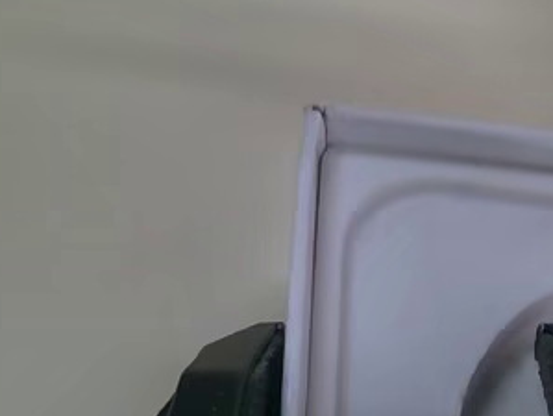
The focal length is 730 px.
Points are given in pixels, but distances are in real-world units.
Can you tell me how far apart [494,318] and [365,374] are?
0.85 inches

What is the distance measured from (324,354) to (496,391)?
0.089 ft

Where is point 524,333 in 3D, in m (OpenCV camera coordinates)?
(0.036, 0.018, 0.102)

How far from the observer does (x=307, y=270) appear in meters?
0.097

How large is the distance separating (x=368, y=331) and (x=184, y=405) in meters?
0.032

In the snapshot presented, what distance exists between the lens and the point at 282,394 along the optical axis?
81 mm

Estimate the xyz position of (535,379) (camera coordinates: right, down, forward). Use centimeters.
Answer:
(3.8, 2.5, 10.2)

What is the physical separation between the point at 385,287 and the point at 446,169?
2.2 cm

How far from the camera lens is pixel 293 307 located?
3.59 inches

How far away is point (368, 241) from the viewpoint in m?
0.102

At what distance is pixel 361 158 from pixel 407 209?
10 mm

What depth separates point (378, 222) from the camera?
4.08 inches

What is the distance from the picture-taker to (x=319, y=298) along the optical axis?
0.096 m

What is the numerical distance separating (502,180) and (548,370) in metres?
0.035

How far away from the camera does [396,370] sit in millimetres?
93

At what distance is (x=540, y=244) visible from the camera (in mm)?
105

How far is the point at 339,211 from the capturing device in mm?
103

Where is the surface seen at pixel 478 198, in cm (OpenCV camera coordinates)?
(3.0, -0.1, 10.7)
